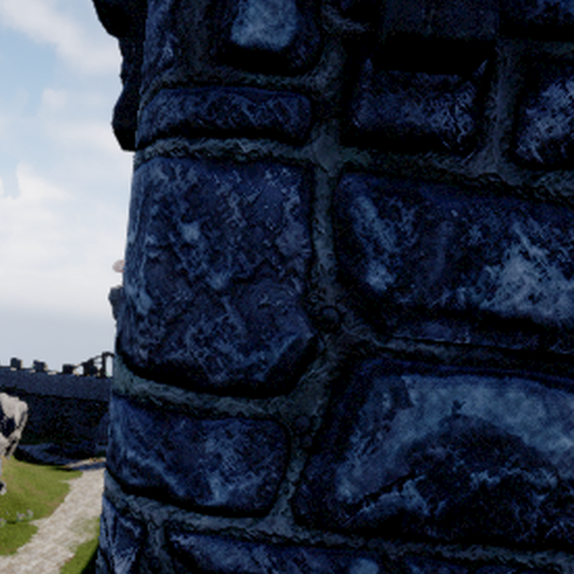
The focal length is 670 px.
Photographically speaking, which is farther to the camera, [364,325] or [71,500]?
[71,500]

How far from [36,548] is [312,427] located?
35643 millimetres

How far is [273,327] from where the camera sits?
2183mm

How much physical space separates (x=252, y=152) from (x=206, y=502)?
3.75 ft

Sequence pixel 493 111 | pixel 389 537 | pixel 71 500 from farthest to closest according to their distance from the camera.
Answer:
pixel 71 500, pixel 493 111, pixel 389 537

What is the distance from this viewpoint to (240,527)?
6.93 ft

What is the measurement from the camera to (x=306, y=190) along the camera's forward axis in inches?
87.9

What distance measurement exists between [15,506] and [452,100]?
43140 millimetres

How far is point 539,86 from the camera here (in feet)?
7.68

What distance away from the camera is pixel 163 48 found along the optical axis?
238 centimetres

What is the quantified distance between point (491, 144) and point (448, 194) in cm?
20

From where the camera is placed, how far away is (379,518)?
2.16 meters

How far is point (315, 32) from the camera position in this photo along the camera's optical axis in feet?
7.48

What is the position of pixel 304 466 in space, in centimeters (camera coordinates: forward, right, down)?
(215, 5, 60)

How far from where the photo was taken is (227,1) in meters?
2.30

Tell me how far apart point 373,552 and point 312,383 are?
0.60m

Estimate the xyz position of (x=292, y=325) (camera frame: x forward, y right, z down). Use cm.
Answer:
(219, 1, 14)

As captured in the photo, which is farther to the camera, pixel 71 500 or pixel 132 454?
pixel 71 500

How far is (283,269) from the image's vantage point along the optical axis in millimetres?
2203

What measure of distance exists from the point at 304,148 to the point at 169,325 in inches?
28.1

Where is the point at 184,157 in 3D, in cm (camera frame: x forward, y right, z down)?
(228, -35, -42)

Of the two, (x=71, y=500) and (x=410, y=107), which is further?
(x=71, y=500)

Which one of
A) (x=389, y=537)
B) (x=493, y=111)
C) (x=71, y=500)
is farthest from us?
(x=71, y=500)
